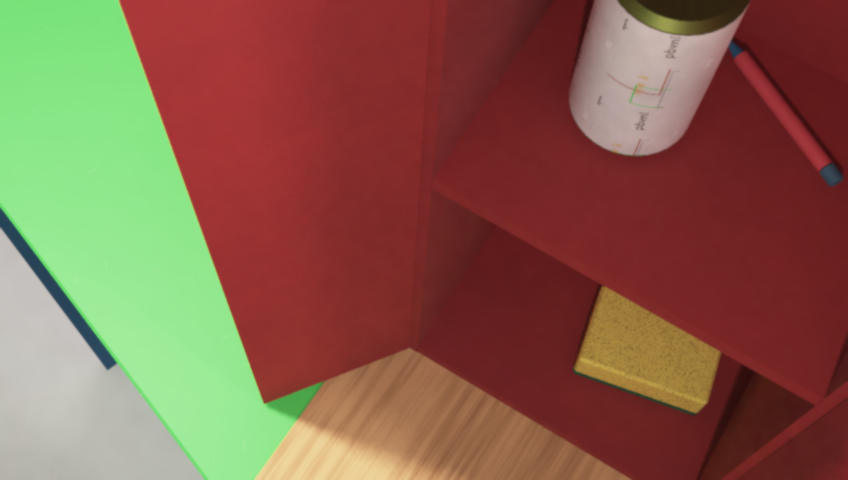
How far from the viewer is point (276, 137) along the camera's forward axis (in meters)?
0.508

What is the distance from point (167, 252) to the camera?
89.9cm

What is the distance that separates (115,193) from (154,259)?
66 millimetres

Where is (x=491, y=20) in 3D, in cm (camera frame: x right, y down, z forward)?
(3.1, -10.2, 53.9)

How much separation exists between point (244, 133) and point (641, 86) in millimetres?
187

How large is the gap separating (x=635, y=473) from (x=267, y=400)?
269mm

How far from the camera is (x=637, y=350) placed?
2.720 ft

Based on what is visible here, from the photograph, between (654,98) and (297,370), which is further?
(297,370)

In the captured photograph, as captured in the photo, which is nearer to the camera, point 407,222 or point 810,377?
point 810,377

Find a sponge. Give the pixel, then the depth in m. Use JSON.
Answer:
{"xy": [645, 355], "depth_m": 0.828}

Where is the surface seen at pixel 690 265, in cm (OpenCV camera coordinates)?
(13.5, 1.3, 58.8)

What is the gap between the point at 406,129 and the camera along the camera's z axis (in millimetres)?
551

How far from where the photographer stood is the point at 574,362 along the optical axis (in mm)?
860

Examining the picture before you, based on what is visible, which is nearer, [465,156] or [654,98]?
[654,98]

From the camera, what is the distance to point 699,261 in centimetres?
58.9

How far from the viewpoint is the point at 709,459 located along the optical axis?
0.834 metres

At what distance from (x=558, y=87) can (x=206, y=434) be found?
387 mm

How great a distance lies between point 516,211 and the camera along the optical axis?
1.958 feet
